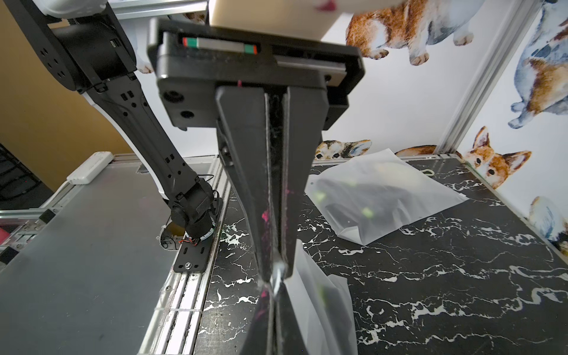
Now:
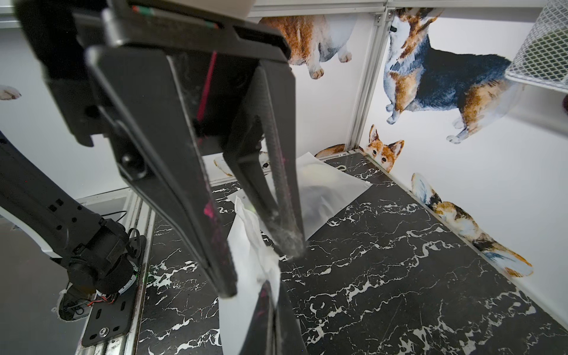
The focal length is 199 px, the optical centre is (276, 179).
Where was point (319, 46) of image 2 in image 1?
[430, 25]
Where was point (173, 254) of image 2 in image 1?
[242, 220]
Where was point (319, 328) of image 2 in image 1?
[373, 332]
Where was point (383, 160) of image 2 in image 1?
[490, 172]
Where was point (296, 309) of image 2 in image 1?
[352, 305]
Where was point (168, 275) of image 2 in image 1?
[237, 236]
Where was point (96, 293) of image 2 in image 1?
[185, 234]
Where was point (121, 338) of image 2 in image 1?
[198, 275]
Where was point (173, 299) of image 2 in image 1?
[239, 257]
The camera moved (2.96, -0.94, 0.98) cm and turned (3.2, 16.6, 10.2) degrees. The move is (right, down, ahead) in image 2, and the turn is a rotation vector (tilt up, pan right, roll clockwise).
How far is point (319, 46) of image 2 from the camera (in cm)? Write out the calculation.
Match in image 1: (430, 25)
Lens distortion: small, but non-square pixels can throw off triangulation
Estimated depth ≈ 56.6 cm
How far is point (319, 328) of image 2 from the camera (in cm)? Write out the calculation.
Match in image 1: (373, 332)
Lens distortion: small, but non-square pixels can throw off triangulation
Estimated depth ≈ 34.5 cm
